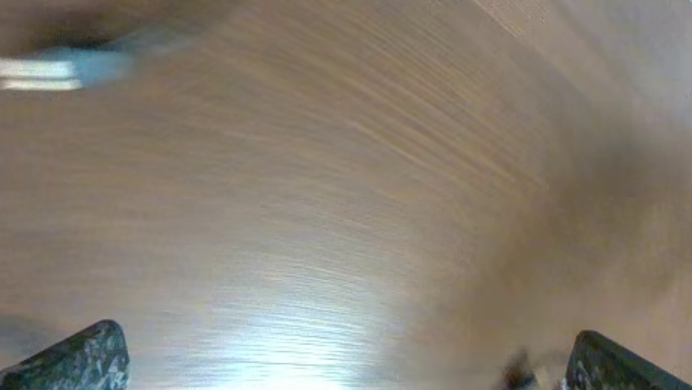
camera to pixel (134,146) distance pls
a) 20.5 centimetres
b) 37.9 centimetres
a

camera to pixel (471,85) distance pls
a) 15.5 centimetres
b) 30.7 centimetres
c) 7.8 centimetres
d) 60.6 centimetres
b

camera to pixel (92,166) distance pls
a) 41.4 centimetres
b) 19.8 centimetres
b

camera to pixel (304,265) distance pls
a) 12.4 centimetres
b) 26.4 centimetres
b

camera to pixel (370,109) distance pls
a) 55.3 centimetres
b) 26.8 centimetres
b

